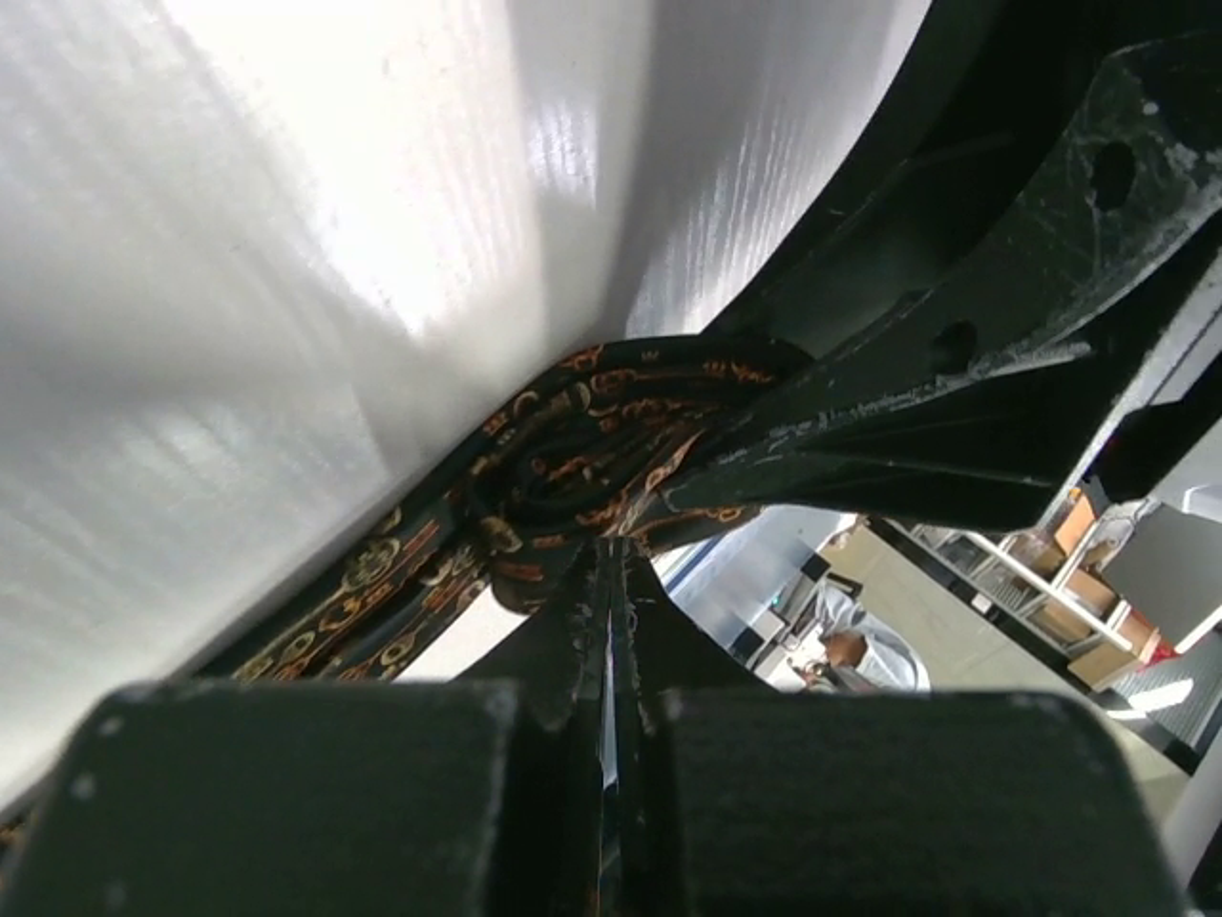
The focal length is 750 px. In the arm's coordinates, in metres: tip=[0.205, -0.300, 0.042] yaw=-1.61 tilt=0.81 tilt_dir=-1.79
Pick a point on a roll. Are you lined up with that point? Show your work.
Roll: pixel (592, 449)
Spot straight below the gripper: (556, 505)
Error right in the picture ≈ 0.015 m
Error up in the picture ≈ 0.000 m
Picture right, in the arm's axes = (cos(yaw), sin(yaw)) = (cos(-1.61), sin(-1.61)) = (-0.039, -0.999)
Picture up, in the arm's axes = (-sin(yaw), cos(yaw)) = (0.999, -0.039)
Move = error right × picture right + error up × picture up = 0.015 × (-0.039, -0.999) + 0.000 × (0.999, -0.039) = (-0.001, -0.015) m
Goal = tip + move = (0.205, -0.300) + (-0.001, -0.015) = (0.204, -0.315) m
Length of the move = √((-0.001)² + (-0.015)²) = 0.015 m
Lined up (within 0.02 m)? 0.015 < 0.02, so yes
